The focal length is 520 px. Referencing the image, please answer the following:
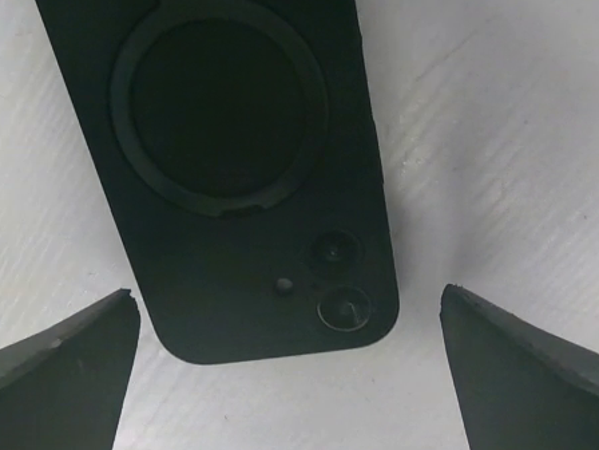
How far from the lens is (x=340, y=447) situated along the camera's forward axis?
0.183 meters

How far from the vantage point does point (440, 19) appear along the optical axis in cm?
12.8

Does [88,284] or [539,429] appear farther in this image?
[88,284]

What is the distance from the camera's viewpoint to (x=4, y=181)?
153 millimetres

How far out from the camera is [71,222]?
0.157 meters

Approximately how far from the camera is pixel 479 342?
0.120 m

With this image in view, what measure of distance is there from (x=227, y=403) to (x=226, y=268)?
0.059 metres

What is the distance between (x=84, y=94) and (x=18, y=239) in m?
0.058

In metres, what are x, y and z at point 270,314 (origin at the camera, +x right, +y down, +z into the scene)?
(-0.008, 0.026, 0.151)

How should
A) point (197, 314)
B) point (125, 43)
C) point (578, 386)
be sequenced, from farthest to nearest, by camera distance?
point (197, 314) → point (125, 43) → point (578, 386)

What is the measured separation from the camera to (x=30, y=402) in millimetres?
87

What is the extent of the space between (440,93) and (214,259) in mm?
75

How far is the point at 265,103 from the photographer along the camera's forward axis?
0.424 feet

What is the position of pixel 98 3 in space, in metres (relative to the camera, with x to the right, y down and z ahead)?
(-0.048, -0.053, 0.124)

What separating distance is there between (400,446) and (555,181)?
4.08 inches

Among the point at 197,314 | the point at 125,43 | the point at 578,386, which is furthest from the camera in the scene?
the point at 197,314

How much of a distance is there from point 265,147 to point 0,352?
75mm

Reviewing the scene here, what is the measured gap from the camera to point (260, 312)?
0.152 m

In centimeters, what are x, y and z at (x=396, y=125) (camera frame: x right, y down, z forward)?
(2.6, -2.6, 13.9)

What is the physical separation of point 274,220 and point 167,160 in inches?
1.27

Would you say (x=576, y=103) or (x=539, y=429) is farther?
(x=576, y=103)

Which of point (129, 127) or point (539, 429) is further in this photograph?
point (129, 127)

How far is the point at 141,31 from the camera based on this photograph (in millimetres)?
125
